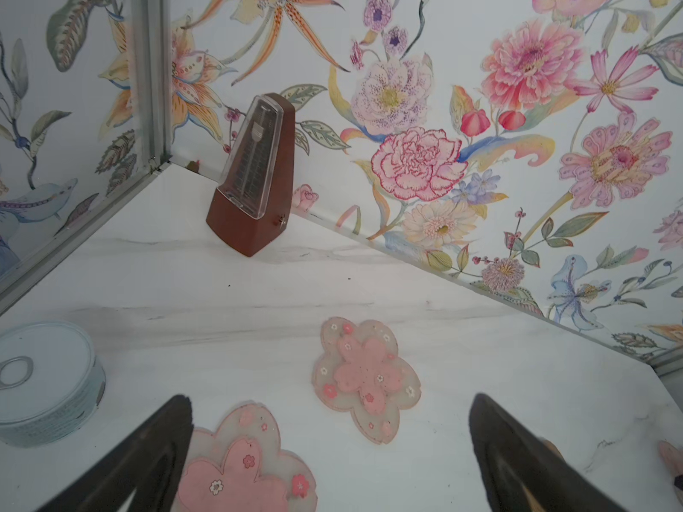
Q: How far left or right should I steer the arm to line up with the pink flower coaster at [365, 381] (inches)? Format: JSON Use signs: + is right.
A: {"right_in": 1.9}
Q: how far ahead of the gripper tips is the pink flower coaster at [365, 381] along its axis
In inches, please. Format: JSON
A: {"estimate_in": 7.9}
